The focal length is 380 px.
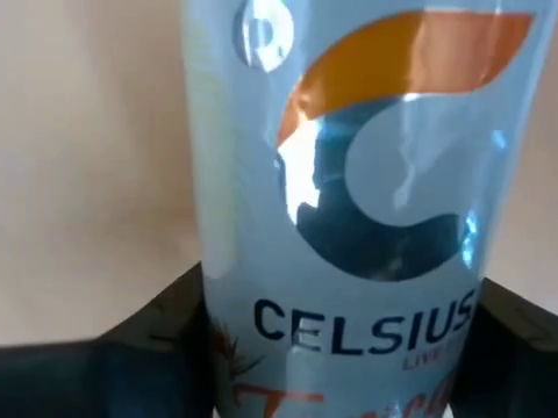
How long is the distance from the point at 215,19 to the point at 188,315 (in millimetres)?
50

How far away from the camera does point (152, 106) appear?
102 mm

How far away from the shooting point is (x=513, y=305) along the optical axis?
7.1 centimetres

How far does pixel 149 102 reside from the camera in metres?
0.101

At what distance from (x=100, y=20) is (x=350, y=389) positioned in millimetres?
100

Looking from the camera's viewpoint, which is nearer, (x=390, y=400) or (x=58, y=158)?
(x=390, y=400)

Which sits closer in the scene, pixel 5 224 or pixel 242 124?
pixel 242 124

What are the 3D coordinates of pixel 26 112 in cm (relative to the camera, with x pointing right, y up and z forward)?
(-6.5, 2.5, 9.8)

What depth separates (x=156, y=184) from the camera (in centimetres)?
10.8

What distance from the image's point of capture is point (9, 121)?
98mm

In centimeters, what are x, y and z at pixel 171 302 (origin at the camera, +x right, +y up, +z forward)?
(-2.1, -1.8, 7.5)

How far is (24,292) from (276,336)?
9.1 centimetres

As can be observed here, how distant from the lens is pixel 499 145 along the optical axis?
54 millimetres

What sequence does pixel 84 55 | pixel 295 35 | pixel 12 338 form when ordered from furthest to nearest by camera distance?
1. pixel 12 338
2. pixel 84 55
3. pixel 295 35

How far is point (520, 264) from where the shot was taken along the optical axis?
13.5cm

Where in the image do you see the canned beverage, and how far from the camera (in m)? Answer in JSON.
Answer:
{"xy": [366, 199], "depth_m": 0.052}

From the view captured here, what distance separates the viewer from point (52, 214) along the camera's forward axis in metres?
0.107
